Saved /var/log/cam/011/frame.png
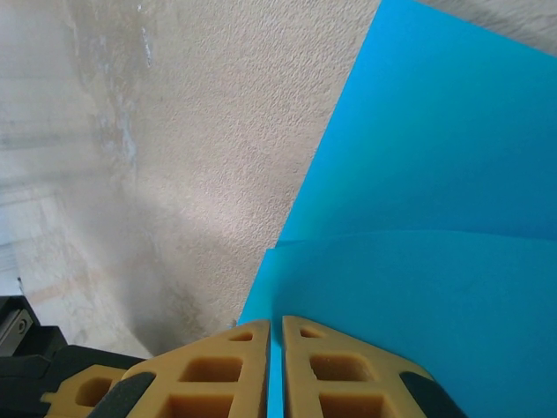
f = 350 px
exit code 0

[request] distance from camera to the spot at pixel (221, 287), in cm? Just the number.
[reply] 11.5
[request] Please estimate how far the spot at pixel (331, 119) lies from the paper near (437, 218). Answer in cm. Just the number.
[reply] 2.7
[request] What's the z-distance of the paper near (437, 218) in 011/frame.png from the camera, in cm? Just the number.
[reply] 5.9
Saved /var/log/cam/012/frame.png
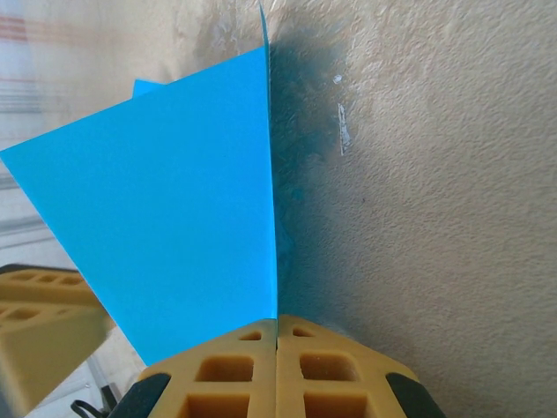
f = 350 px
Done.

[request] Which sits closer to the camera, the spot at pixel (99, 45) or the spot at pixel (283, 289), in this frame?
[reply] spot at pixel (283, 289)
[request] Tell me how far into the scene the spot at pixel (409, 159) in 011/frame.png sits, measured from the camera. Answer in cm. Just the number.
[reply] 6.0
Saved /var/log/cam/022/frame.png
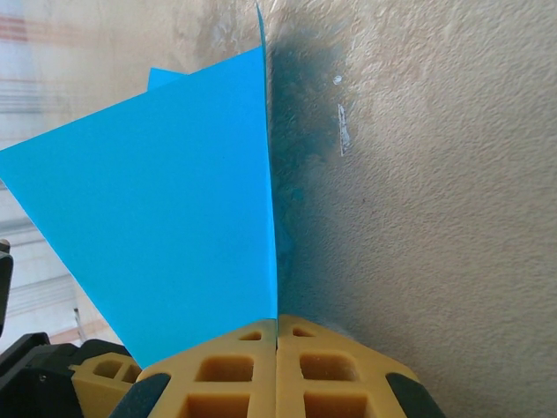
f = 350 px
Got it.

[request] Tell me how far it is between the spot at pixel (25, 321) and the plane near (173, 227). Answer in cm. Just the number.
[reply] 64.9
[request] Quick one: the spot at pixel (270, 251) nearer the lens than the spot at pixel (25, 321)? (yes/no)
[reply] Yes.
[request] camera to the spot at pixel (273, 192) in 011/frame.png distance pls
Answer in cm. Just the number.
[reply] 8.6
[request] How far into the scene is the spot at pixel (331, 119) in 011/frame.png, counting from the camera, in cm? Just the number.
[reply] 6.9
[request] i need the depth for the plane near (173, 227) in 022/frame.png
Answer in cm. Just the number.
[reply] 10.7
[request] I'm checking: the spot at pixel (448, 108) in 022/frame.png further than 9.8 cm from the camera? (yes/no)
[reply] No.
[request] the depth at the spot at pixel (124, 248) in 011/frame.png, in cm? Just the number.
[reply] 17.5
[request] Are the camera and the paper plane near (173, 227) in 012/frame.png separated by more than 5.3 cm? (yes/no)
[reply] Yes.
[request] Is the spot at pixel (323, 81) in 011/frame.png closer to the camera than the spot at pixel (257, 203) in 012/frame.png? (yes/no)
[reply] Yes.
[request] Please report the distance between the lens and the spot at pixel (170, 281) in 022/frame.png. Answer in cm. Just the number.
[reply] 11.2
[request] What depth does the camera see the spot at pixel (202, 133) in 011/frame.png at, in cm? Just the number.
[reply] 10.3
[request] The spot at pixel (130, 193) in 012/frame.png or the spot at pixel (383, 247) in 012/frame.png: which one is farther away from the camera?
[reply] spot at pixel (130, 193) in 012/frame.png
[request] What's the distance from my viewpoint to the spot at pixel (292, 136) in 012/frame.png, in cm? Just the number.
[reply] 10.1
